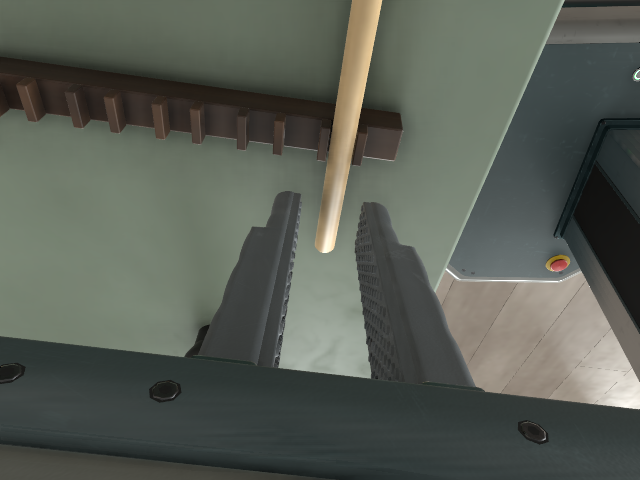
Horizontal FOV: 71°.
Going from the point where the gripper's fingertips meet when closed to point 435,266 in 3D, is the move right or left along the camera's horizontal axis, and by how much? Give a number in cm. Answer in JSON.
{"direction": "right", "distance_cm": 6.3}

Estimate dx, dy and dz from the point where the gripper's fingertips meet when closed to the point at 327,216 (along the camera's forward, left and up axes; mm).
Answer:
(1, 1, 2)

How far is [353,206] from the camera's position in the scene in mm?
237

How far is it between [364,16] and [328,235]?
0.323ft

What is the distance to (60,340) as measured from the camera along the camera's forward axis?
0.334 metres

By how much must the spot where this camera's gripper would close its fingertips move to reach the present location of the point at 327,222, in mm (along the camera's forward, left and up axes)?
(4, 1, 0)

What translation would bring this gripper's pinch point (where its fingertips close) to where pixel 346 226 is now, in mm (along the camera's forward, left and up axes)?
(38, -10, -1)

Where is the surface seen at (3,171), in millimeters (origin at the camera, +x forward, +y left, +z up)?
(235, 164, 36)

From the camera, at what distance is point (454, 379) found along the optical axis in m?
0.098

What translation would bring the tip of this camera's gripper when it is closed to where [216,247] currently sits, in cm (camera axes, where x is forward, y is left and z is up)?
(5.4, 6.4, -1.3)

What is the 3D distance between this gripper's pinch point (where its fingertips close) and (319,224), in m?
0.009

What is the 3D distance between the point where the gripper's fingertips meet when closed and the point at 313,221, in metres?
0.038

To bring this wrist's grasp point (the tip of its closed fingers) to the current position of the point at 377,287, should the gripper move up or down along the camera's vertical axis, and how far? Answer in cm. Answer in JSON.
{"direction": "down", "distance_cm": 2.3}

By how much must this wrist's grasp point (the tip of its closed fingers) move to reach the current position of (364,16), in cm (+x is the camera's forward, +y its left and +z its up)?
(-5.6, -1.1, 6.6)

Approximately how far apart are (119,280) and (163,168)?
9.8cm

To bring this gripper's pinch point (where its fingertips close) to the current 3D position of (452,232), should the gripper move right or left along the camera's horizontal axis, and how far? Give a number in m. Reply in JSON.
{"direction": "right", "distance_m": 0.068}

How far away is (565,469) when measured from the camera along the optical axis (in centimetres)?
6.6

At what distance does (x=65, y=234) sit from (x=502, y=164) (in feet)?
2.404

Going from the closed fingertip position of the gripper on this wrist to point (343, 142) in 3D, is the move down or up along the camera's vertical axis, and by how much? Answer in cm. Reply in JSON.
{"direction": "up", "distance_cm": 3.1}

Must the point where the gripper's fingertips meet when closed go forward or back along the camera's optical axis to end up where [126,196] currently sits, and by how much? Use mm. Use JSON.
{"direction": "forward", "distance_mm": 33}
